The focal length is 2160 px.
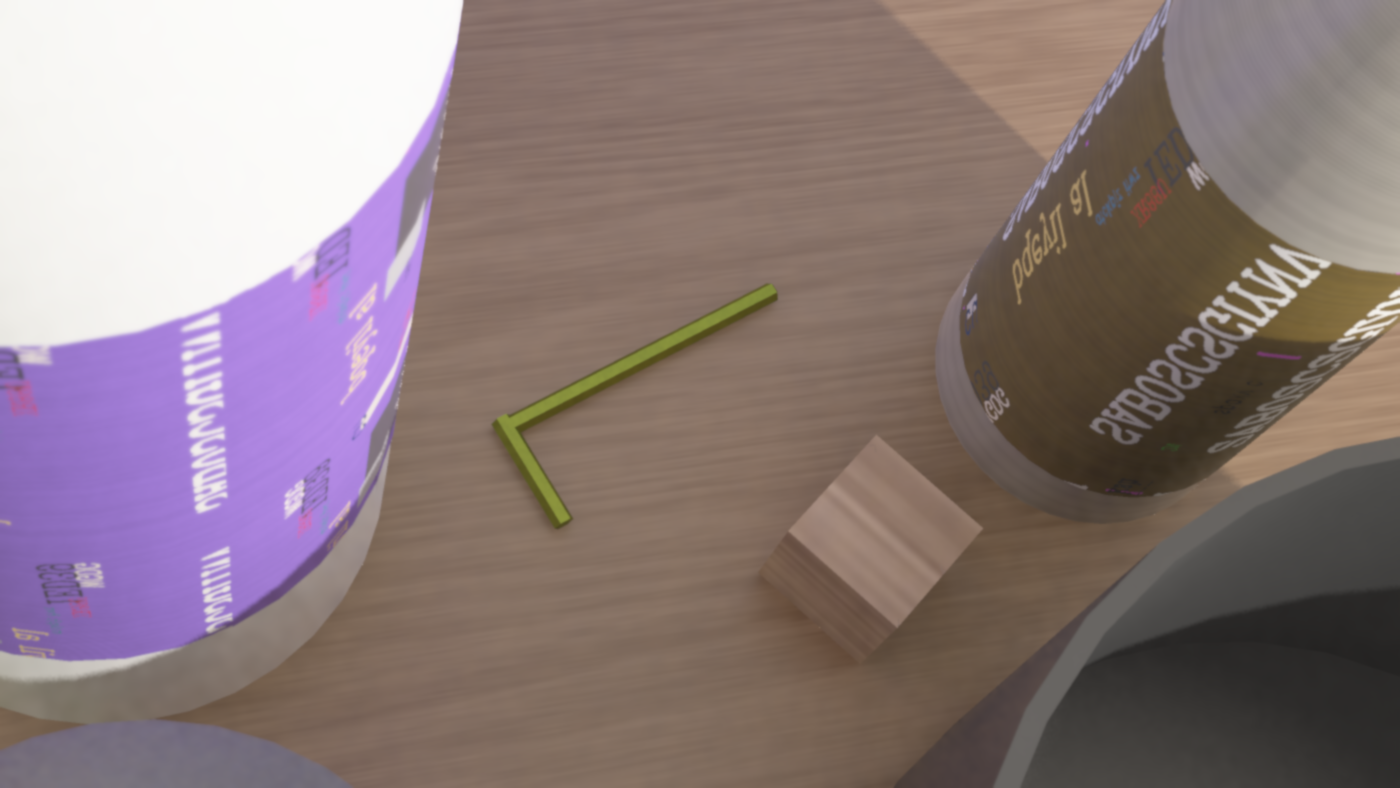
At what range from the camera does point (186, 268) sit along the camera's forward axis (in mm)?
193

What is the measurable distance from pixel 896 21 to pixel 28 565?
0.22m

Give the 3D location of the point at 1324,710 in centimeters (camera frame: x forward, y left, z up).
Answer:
(37.2, -10.8, -5.4)

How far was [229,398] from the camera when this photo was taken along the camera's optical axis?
0.23m

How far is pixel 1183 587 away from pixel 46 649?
0.542ft

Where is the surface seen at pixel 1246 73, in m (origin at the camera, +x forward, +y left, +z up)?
(0.270, -0.068, 0.040)

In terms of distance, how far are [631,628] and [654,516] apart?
20mm

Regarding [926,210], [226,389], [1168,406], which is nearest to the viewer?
[226,389]

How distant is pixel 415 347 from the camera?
1.221 feet

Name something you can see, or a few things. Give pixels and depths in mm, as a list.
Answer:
- hex key (603, 381): 373 mm

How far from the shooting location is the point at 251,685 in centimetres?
34.6

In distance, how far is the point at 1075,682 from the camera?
14.38 inches

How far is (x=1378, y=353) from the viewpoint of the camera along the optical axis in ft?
1.34

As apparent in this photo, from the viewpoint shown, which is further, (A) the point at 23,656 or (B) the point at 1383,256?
(A) the point at 23,656

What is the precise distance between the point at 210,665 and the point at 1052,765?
0.454ft

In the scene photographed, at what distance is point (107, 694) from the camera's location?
32.2 centimetres

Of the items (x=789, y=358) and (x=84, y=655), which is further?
(x=789, y=358)

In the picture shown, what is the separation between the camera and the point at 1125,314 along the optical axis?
0.32 metres
